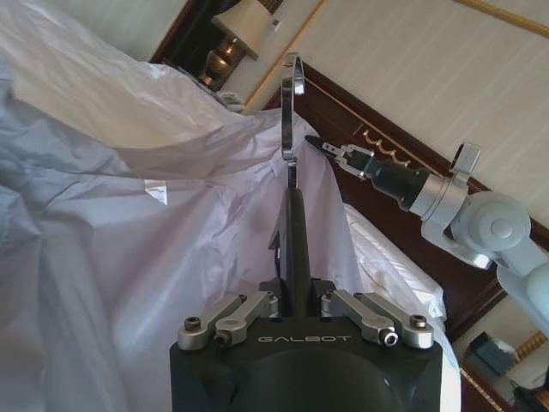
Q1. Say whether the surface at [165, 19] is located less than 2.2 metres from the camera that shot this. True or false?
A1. False

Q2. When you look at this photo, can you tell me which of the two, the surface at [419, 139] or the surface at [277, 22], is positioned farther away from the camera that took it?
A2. The surface at [277, 22]

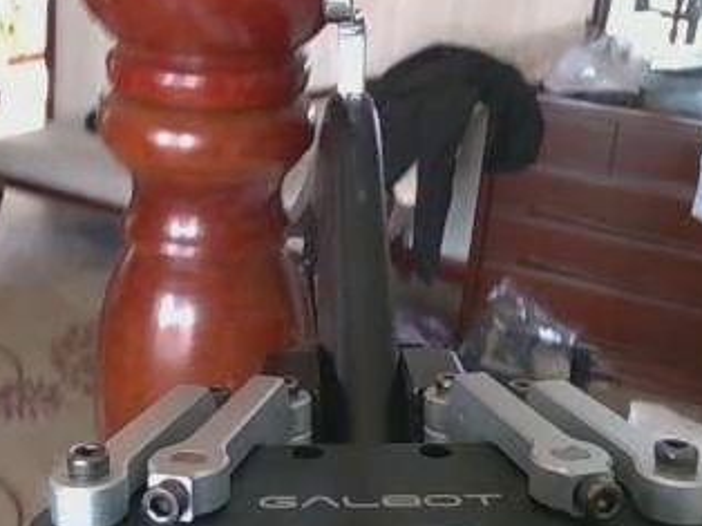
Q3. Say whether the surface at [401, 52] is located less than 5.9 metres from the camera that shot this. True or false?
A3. True

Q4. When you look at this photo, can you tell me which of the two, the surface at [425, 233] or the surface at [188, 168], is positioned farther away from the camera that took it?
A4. The surface at [425, 233]

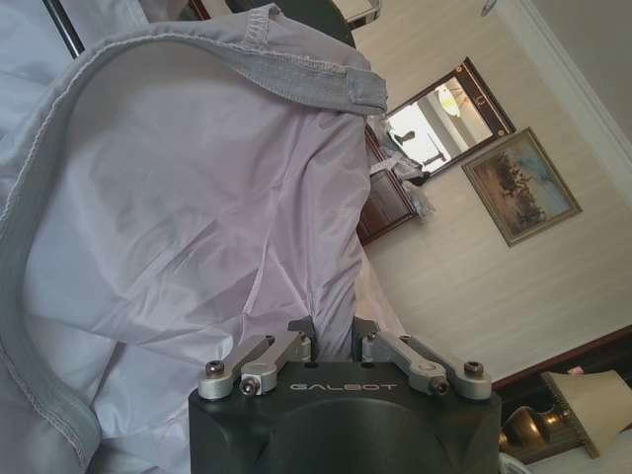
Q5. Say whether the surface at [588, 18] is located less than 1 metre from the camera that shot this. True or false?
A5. False

